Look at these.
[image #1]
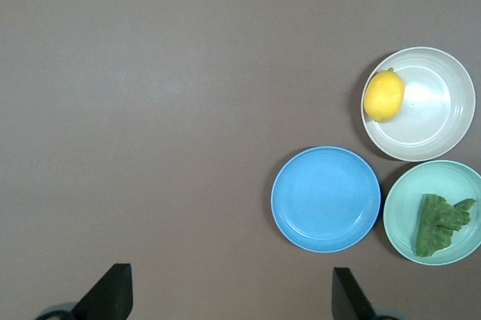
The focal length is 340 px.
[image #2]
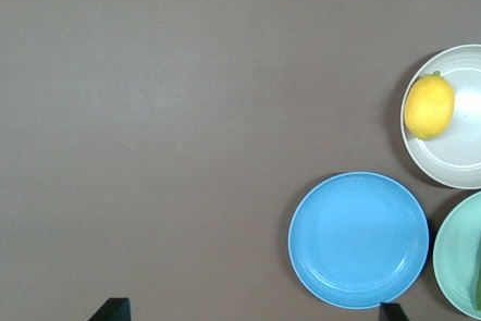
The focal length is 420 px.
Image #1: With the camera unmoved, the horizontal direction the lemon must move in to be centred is left.
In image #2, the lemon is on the right.
